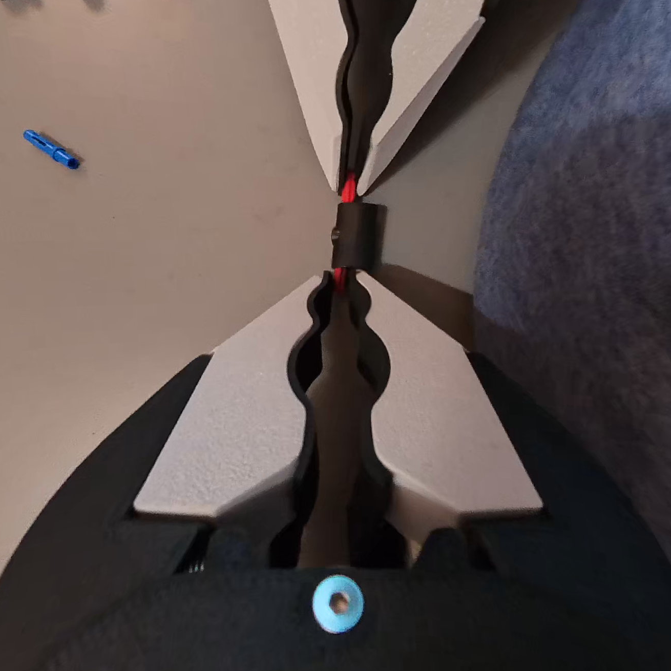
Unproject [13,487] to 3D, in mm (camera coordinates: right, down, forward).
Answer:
(-117, 54, 155)

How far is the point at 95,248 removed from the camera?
16.2 centimetres

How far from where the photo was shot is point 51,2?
0.572 ft

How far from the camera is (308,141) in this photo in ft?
0.527

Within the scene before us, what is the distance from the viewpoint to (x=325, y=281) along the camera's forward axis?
124mm

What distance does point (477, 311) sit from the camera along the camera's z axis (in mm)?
134

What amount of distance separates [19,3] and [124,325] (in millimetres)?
153

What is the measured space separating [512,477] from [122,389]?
13.9cm

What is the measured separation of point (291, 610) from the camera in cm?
5.0

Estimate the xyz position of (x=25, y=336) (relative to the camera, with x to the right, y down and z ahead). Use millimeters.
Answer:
(-119, -1, 160)

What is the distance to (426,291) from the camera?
15.2cm

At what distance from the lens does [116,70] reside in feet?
0.555

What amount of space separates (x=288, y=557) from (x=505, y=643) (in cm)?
11.2

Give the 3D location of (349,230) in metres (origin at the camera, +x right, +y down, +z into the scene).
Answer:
(0.005, -0.038, 0.146)

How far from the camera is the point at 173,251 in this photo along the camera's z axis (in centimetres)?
16.0
